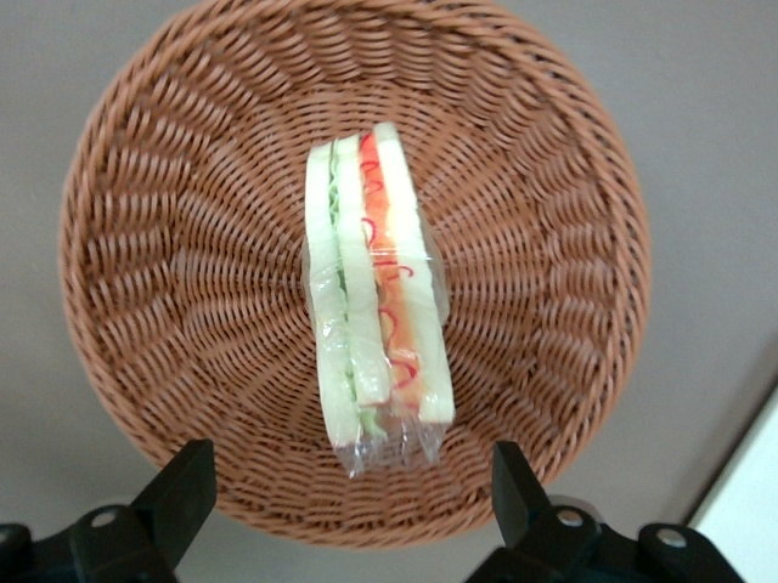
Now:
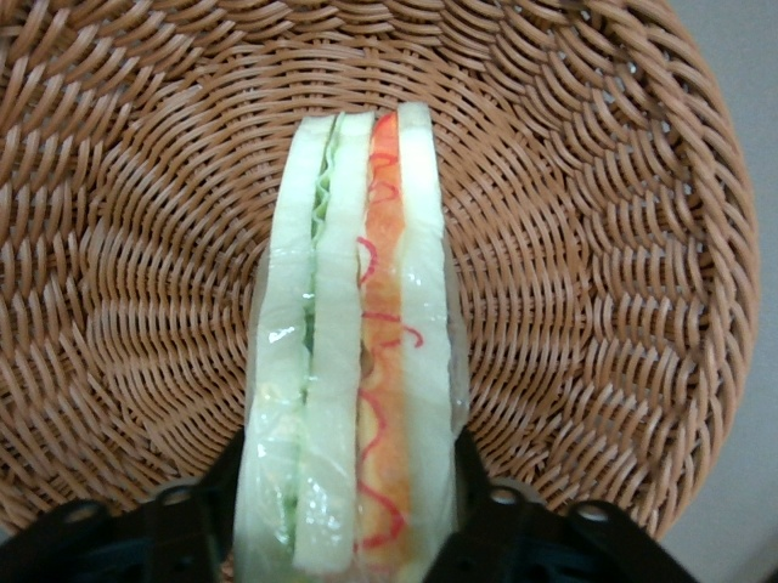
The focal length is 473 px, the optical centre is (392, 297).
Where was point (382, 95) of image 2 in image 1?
[361, 120]
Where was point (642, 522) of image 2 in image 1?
[600, 391]
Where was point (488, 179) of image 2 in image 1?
[447, 164]
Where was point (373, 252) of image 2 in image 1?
[373, 225]
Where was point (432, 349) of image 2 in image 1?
[419, 276]
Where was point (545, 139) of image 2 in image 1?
[484, 127]
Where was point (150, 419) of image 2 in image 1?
[239, 387]
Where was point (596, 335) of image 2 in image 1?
[553, 263]
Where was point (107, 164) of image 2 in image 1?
[180, 207]
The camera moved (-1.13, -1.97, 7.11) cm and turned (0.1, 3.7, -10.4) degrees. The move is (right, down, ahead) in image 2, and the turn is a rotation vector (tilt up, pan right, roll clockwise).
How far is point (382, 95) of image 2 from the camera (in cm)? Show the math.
Match in image 1: (361, 120)
Lens distortion: small
Without the rotation = (361, 120) rotated by (-0.1, -3.7, 10.4) degrees = (363, 115)
Shift in y = 115 − 95 = 20 px
Pixels from centre = 115 − 297 = -182 px
Depth = (focal length × move down − pixels from centre × move ahead) / shift = (473 × (-1.97) − (-182) × 7.11) / 20 = (-931.81 − (-1294.02)) / 20 = 362.21 / 20 = 18.1 cm
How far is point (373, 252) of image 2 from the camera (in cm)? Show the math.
Match in image 1: (373, 225)
Lens distortion: small
Without the rotation = (373, 225) rotated by (-0.1, -3.7, 10.4) degrees = (356, 221)
Shift in y = 221 − 252 = -31 px
Pixels from centre = 221 − 297 = -76 px
Depth = (focal length × move down − pixels from centre × move ahead) / shift = (473 × (-1.97) − (-76) × 7.11) / (-31) = (-931.81 − (-540.36)) / (-31) = -391.45 / (-31) = 12.6 cm
